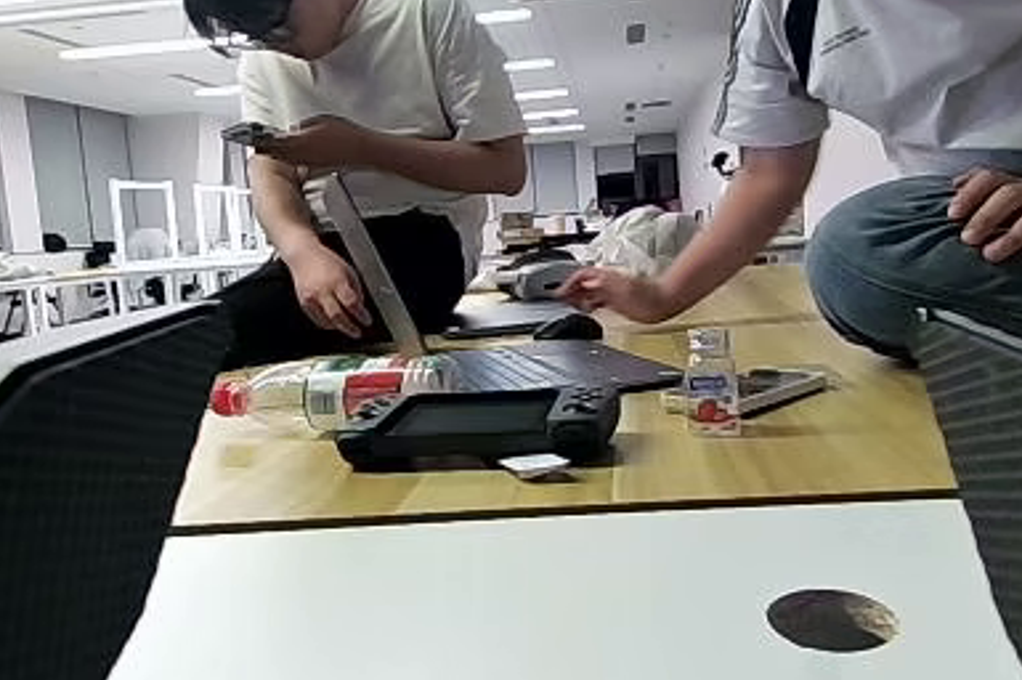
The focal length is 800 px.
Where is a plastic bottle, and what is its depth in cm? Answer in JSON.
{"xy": [317, 391], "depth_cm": 68.0}
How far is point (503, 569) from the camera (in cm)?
40.1
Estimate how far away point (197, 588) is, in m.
0.407
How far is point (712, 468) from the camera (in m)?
0.527
